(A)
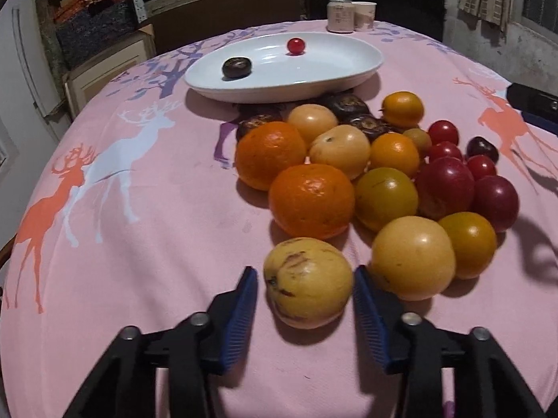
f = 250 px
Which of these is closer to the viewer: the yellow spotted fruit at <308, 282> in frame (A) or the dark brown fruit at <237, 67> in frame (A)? Weighing the yellow spotted fruit at <308, 282> in frame (A) against the dark brown fruit at <237, 67> in frame (A) for camera distance, the nearer is the yellow spotted fruit.
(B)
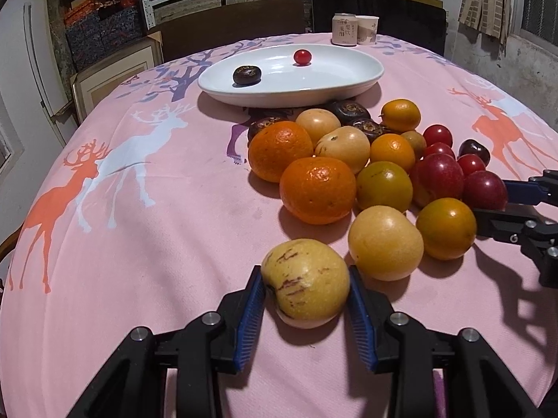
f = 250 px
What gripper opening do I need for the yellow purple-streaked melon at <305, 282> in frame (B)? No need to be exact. The real width of the yellow purple-streaked melon at <305, 282> in frame (B) is roughly 33 millimetres.
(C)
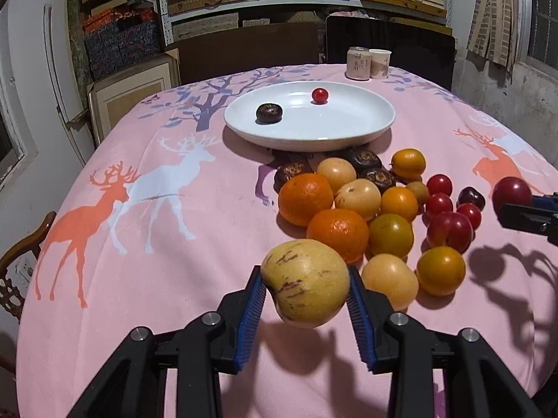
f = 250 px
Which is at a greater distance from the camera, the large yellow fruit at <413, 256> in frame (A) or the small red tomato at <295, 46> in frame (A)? Between the large yellow fruit at <413, 256> in frame (A) and the small red tomato at <295, 46> in frame (A), the object deeper in the scene is the small red tomato.
